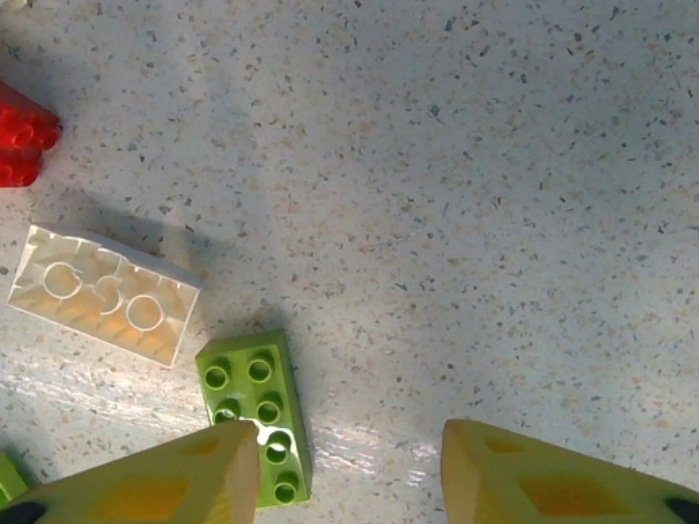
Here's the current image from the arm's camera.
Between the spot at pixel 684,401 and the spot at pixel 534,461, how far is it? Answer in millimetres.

They're about 181 millimetres apart.

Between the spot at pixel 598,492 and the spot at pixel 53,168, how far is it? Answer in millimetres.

They're about 209 millimetres apart.

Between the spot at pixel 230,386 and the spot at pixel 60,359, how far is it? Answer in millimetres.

They're about 77 millimetres apart.

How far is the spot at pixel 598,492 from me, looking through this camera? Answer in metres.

The spot at pixel 598,492 sits about 0.069 metres away.

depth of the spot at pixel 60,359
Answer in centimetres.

I'd say 21.3 centimetres.

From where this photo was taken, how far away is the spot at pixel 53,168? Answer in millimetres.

Approximately 202 millimetres.

